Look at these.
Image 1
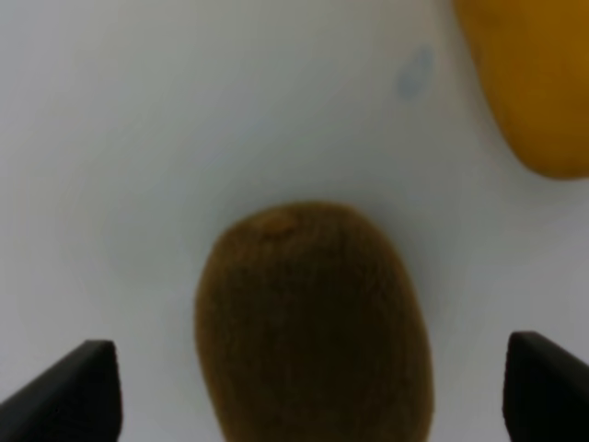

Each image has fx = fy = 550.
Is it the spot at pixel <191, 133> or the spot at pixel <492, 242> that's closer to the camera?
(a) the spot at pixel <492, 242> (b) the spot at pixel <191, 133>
b
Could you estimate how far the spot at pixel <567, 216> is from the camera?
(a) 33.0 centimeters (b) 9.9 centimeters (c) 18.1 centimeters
c
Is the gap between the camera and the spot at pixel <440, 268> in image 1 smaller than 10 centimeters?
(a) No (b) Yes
a
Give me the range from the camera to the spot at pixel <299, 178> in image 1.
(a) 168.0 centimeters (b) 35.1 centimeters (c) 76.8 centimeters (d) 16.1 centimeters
d
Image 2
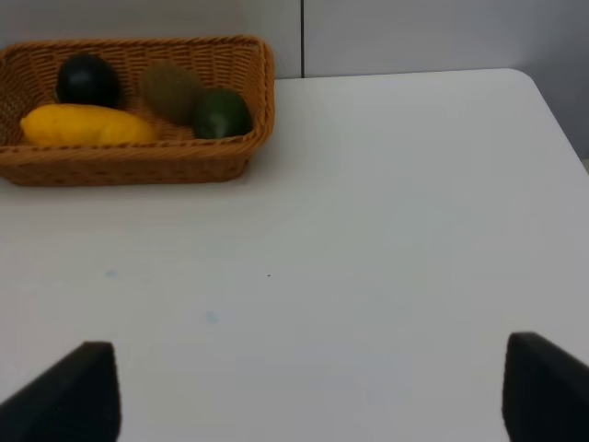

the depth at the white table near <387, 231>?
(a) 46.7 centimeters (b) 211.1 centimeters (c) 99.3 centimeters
a
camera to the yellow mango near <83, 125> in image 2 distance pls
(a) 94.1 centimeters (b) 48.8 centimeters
b
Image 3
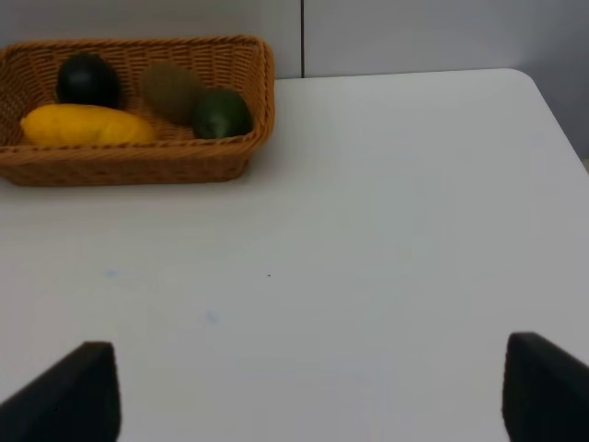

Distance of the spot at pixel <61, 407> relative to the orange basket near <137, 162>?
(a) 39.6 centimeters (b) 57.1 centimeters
a
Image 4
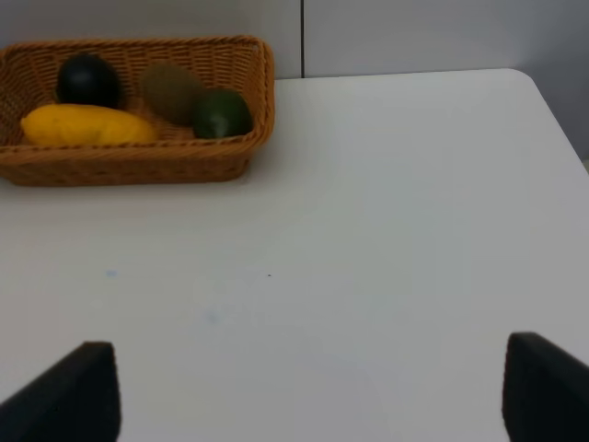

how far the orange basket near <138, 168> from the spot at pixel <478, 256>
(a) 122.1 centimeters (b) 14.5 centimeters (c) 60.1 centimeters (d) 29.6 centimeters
d
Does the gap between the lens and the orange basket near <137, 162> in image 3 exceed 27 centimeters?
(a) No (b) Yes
b
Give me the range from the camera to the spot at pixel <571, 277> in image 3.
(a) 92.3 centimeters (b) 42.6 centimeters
b
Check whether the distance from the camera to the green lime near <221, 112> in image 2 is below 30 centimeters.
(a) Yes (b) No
b
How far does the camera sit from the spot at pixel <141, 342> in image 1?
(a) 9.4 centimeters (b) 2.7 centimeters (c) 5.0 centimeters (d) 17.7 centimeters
d
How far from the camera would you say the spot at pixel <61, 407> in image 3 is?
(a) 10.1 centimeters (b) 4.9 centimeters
a
